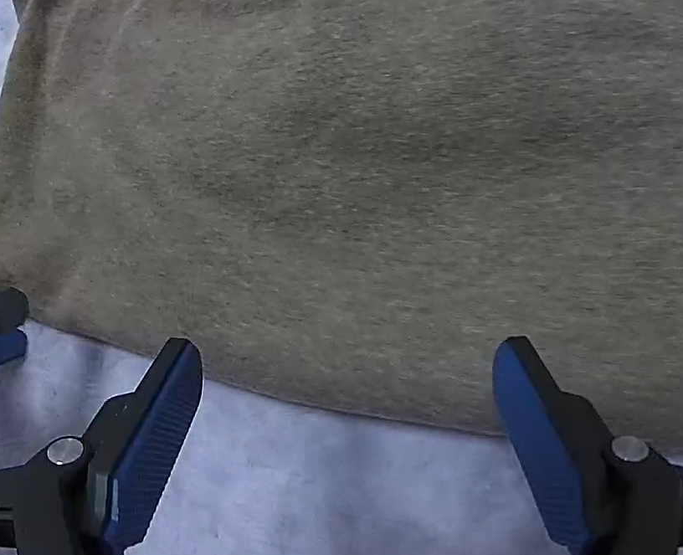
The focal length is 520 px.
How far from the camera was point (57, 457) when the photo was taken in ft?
0.249

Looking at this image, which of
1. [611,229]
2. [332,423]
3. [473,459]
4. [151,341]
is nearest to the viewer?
[611,229]

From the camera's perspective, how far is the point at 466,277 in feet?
0.574

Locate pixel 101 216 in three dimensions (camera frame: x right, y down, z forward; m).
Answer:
(-0.127, -0.030, 0.251)

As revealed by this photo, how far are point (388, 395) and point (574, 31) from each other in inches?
5.90

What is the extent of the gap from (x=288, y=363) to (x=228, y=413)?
4.3 centimetres

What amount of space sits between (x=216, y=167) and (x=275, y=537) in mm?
166

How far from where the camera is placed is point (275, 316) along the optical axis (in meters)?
0.204

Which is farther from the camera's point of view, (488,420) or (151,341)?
(151,341)

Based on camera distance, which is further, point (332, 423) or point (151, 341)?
point (151, 341)

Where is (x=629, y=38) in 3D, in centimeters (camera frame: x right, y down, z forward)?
(10.5, -8.3, 15.0)

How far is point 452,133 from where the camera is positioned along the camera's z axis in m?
0.178

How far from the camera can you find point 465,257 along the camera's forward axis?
175 mm

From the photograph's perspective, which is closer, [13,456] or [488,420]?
[488,420]

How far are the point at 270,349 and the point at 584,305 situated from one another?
4.68 inches

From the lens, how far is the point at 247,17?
0.218m

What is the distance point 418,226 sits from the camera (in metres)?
0.183

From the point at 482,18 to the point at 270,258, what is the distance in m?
0.127

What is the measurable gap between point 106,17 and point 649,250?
30.8 centimetres

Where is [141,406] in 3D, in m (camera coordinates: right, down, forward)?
(-0.037, 0.025, 0.091)

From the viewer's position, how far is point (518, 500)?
167 millimetres

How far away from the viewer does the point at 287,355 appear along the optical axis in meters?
0.201

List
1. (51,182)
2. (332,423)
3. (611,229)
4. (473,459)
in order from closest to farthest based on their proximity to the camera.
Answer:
(611,229) < (473,459) < (332,423) < (51,182)
